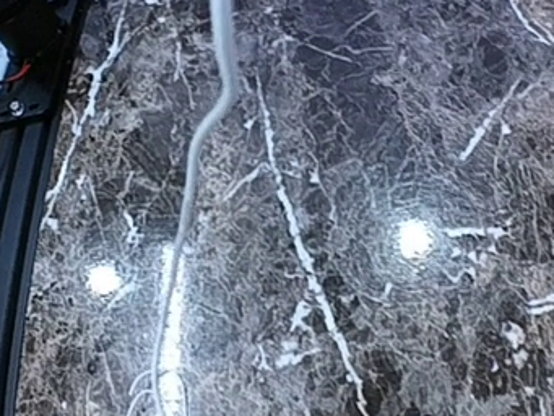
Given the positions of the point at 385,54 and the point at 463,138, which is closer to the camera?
the point at 463,138

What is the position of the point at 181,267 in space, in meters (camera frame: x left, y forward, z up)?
(0.064, 0.371, -0.040)

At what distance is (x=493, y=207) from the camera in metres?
0.343

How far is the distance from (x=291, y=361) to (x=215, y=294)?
6.8 centimetres

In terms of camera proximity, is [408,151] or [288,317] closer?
[288,317]

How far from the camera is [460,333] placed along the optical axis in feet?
1.021

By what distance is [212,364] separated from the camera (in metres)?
0.335

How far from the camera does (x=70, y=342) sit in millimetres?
361

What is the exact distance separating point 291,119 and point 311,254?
0.108 meters

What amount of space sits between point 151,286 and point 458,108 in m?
0.248

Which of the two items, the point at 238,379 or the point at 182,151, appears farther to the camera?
the point at 182,151

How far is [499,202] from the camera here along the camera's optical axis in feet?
1.126

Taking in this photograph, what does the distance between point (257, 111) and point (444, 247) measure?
174 millimetres

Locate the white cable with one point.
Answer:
[225,80]

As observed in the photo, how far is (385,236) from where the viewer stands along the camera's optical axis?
1.150 ft

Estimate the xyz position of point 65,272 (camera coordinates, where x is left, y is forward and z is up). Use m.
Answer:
(0.155, 0.389, -0.049)

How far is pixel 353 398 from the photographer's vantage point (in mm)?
308

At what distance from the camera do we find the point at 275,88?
1.394 feet
